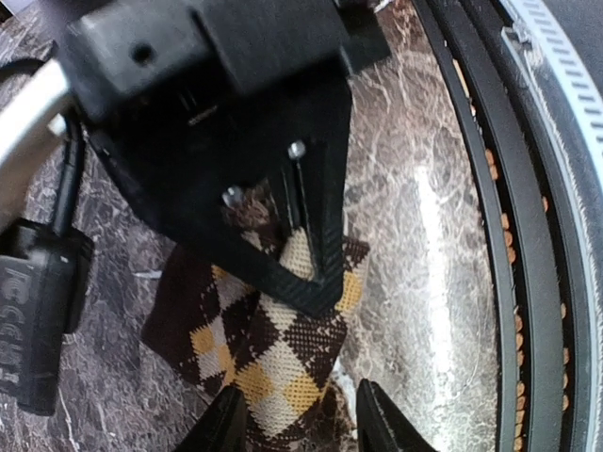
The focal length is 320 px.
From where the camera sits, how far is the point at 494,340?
0.123 m

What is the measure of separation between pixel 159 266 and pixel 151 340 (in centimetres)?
3.9

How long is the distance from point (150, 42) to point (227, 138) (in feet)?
0.110

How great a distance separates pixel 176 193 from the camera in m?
0.064

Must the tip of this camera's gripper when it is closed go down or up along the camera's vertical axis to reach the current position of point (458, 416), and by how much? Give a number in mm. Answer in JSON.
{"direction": "down", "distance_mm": 34}

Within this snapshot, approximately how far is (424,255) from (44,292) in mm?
142

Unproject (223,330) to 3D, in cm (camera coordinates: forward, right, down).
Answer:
(13.3, -3.0, 4.4)

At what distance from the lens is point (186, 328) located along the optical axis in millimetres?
141

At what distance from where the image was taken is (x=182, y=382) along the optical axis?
14.0 cm

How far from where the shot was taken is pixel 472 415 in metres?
0.115

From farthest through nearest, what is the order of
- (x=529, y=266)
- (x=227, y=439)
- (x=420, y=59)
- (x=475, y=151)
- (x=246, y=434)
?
(x=420, y=59), (x=475, y=151), (x=529, y=266), (x=246, y=434), (x=227, y=439)

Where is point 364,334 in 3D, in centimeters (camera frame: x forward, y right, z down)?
(13.4, 3.1, 4.7)

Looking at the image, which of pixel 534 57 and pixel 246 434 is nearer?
pixel 246 434

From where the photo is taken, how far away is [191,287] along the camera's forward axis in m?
0.143

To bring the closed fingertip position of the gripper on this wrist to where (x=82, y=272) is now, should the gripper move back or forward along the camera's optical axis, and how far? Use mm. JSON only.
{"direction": "back", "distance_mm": 24}

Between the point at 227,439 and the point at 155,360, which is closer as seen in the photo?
the point at 227,439

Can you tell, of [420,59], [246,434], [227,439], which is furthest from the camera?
[420,59]

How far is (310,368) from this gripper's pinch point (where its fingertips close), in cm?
1.5

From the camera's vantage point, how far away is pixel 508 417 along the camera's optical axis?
0.110 metres

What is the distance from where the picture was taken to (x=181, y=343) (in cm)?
14.1

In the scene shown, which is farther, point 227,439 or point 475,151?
point 475,151

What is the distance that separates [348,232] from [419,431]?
0.326ft

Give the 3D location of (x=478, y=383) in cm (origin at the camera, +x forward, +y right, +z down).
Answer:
(11.9, 8.4, 7.1)

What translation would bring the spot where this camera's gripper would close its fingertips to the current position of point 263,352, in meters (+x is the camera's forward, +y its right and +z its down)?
(0.014, -0.013, -0.009)

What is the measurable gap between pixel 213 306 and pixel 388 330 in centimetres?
7.8

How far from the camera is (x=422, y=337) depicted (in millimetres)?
130

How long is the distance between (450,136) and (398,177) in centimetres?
4.1
